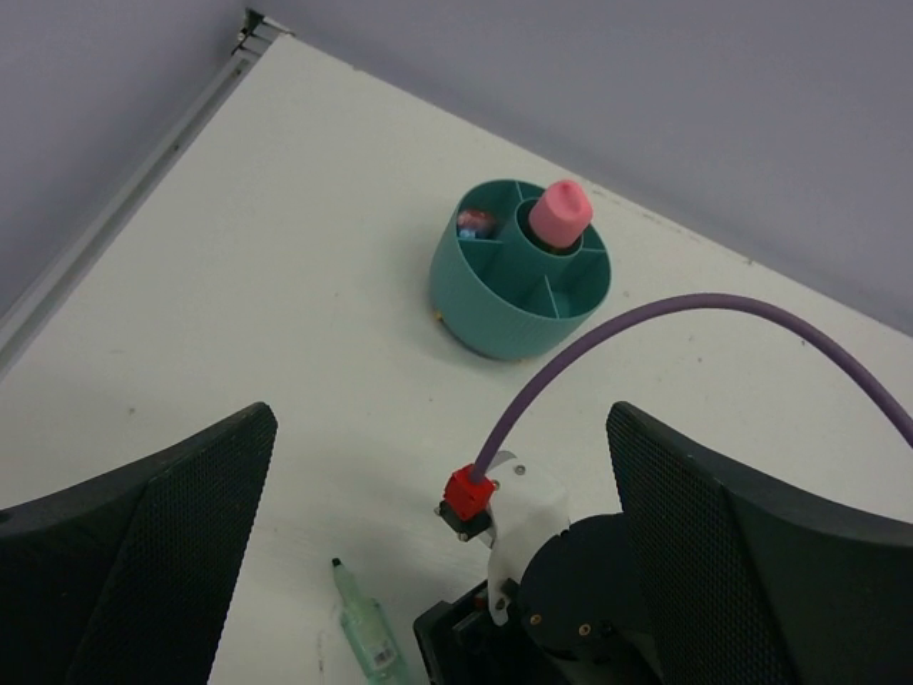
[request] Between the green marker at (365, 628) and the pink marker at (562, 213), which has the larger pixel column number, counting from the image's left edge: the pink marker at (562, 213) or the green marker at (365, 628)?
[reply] The pink marker.
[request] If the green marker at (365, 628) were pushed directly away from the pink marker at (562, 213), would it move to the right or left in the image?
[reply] Left.
